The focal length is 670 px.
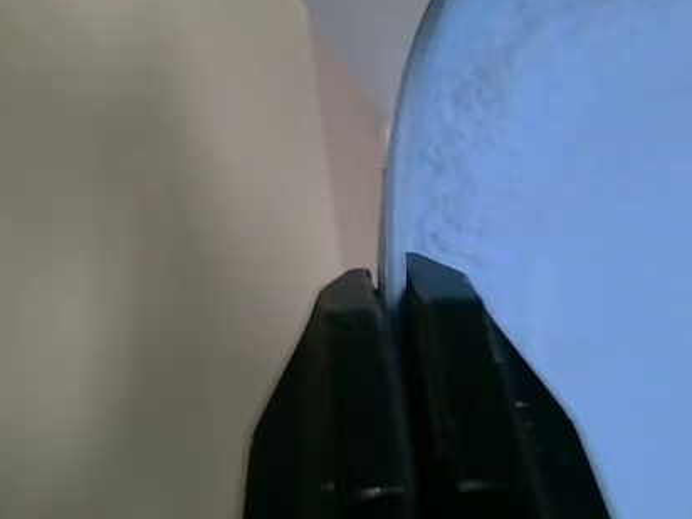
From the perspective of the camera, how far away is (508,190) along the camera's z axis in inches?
4.74

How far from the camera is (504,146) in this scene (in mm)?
121

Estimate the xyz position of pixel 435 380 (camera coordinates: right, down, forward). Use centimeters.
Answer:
(0.9, 1.2, 6.9)

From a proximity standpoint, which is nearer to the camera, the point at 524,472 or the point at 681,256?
the point at 524,472

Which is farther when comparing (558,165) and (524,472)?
(558,165)

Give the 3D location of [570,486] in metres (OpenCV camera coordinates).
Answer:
(0.021, 0.021, 0.064)

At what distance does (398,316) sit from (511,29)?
67mm

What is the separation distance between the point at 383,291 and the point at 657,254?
71 mm

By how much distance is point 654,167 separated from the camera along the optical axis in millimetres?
134

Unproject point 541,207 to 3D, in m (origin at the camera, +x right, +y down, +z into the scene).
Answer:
(0.036, -0.010, 0.123)

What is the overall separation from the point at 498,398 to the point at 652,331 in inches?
2.74

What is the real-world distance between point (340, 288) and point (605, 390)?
0.06 meters

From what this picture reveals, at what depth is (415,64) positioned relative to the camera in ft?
0.33

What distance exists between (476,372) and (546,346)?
0.165ft

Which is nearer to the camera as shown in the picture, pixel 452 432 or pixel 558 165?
pixel 452 432

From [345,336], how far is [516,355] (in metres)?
0.02

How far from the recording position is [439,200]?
11.3cm

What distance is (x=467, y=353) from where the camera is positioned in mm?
72

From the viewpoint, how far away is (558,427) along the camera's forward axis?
0.07 m

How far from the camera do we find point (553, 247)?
0.12 meters

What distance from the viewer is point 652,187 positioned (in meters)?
0.13
